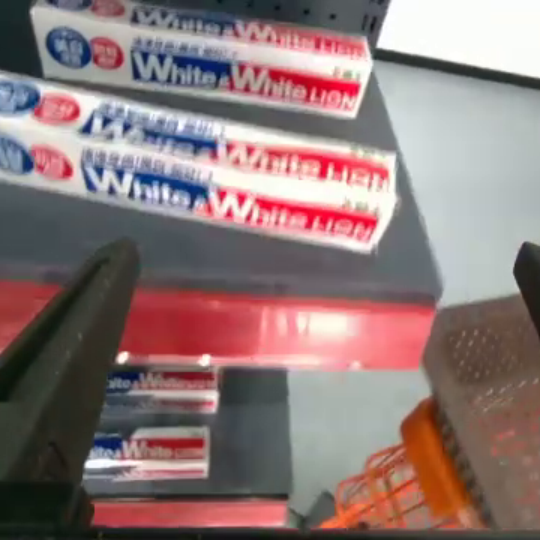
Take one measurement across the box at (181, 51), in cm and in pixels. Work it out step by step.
Physical span ≈ 21.1 cm
Edges: (35, 31), (368, 77)
Span in the image = √((368 − 35)² + (77 − 31)²) = 336 px
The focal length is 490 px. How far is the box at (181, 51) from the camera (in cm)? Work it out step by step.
Distance = focal length × physical span ÷ span in the image = 490 × 21.1 ÷ 336 = 30.8 cm
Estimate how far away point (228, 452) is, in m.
0.604
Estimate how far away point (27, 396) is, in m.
0.077
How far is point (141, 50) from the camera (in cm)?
30.8
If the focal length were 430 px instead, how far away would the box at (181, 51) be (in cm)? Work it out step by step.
Distance = focal length × physical span ÷ span in the image = 430 × 21.1 ÷ 336 = 27.0 cm
